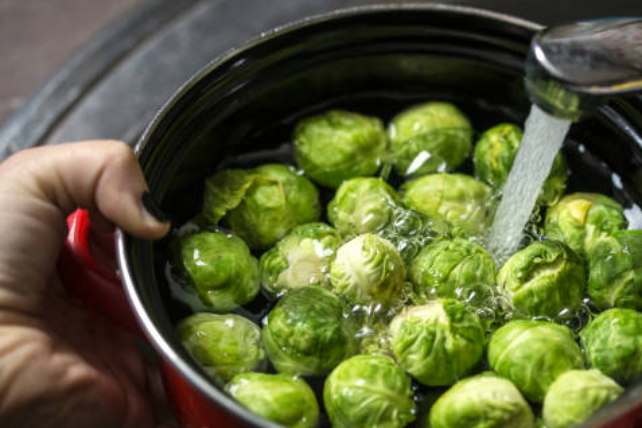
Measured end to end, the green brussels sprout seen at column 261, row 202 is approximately 4.3cm.
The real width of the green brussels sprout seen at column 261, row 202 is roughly 3.0cm.
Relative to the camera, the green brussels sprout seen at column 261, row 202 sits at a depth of 43.8cm.
